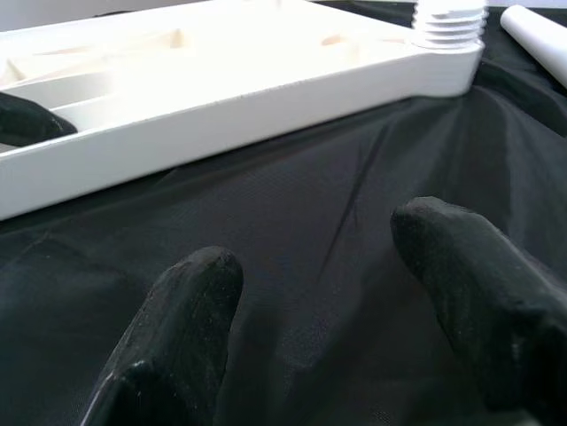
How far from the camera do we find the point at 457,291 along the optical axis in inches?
2.76

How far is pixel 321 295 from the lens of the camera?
0.435ft

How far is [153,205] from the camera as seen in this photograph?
16.9 cm

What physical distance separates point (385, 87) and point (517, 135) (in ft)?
0.258

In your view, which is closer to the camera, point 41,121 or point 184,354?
point 184,354

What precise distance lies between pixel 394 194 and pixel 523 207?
5.4cm

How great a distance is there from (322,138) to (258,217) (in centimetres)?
7.1

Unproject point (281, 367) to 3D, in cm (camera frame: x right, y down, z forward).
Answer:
(-0.1, 5.0, 11.3)

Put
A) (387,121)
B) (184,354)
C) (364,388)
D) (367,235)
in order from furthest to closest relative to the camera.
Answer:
(387,121) → (367,235) → (364,388) → (184,354)

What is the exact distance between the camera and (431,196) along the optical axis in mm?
165

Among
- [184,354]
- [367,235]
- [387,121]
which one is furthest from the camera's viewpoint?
[387,121]

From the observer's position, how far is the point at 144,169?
182 millimetres

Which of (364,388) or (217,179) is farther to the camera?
(217,179)

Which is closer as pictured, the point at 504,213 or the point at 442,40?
the point at 504,213

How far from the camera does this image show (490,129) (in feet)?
0.676

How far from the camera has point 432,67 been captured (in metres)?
0.226

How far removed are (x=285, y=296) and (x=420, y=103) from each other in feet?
0.549

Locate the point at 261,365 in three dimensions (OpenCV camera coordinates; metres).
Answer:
(-0.007, 0.050, 0.114)

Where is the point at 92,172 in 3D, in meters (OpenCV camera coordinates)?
(-0.091, -0.017, 0.170)

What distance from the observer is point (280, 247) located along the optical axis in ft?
0.492

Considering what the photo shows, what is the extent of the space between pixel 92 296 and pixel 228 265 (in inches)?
2.99

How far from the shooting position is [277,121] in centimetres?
20.2

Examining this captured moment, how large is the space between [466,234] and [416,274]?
2.3 centimetres
